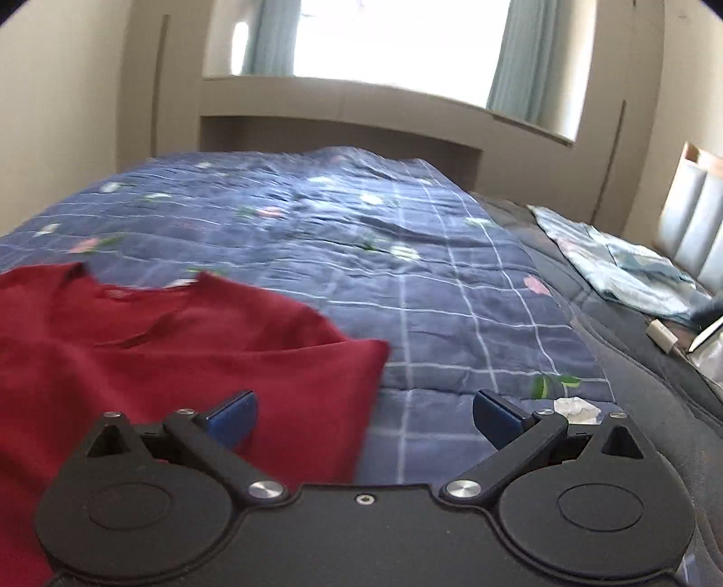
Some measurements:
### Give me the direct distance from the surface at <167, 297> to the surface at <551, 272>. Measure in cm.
60.3 centimeters

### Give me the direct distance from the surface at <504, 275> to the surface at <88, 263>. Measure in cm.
51.7 centimeters

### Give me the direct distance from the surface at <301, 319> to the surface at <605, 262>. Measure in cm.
75.2 centimeters

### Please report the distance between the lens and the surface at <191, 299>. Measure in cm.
25.9 centimeters

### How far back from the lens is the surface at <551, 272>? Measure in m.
0.560 meters

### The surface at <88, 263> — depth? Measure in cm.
30.2 centimeters

